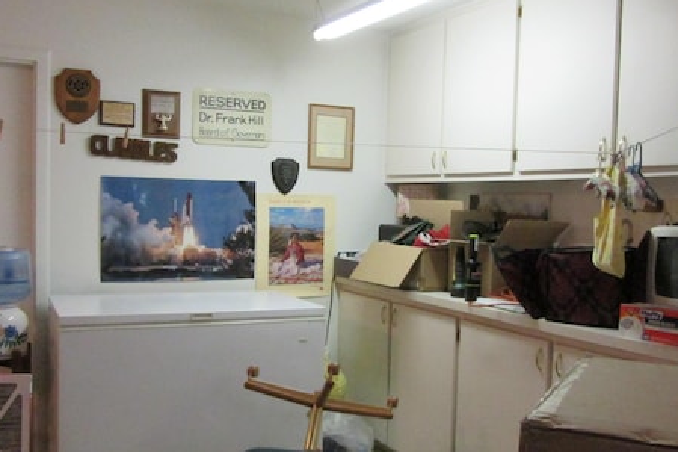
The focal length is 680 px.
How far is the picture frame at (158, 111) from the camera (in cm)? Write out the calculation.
Edges: (161, 90), (161, 138)
True span ≈ 25.2 cm
Span in the image = 138 - 90 = 48 px
Depth = focal length × true span / span in the image = 680 × 25.2 / 48 = 357.0 cm
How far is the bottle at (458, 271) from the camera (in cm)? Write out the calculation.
Edges: (461, 244), (457, 297)
True span ≈ 24.8 cm
Span in the image = √((461 - 457)² + (297 - 244)²) = 53 px
Depth = focal length × true span / span in the image = 680 × 24.8 / 53 = 318.2 cm
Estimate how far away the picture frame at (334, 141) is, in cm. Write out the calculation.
Edges: (330, 105), (330, 170)
True span ≈ 37.7 cm
Span in the image = 170 - 105 = 65 px
Depth = focal length × true span / span in the image = 680 × 37.7 / 65 = 394.4 cm
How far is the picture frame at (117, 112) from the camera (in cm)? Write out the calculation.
Edges: (98, 114), (135, 114)
True span ≈ 18.9 cm
Span in the image = 135 - 98 = 37 px
Depth = focal length × true span / span in the image = 680 × 18.9 / 37 = 347.4 cm
